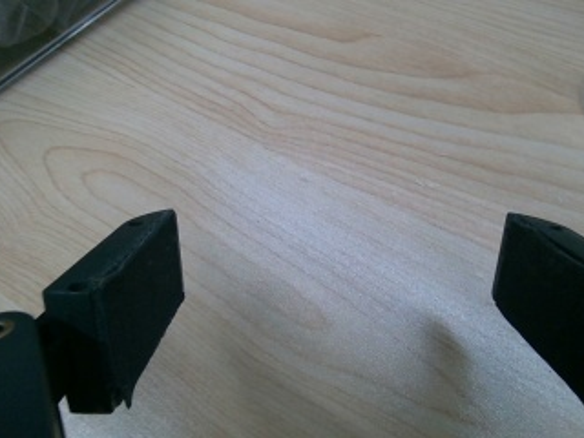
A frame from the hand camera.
depth of the surface at (269, 409)
Answer in cm. Return JSON.
Answer: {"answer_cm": 10.5}
Now find how far the surface at (533, 391) is from the surface at (466, 232). Answer in cm. Return JSON.
Answer: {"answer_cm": 5.0}
how far is the surface at (426, 358) from the surface at (438, 170) in real life
Answer in cm. Return JSON.
Answer: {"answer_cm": 6.8}
Is it more than 5 centimeters from the camera to the surface at (533, 391)? Return JSON.
Answer: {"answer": true}
How far are the surface at (314, 274) and the surface at (269, 409) from each other? Answer in cm. Return JSON.
Answer: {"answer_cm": 4.0}
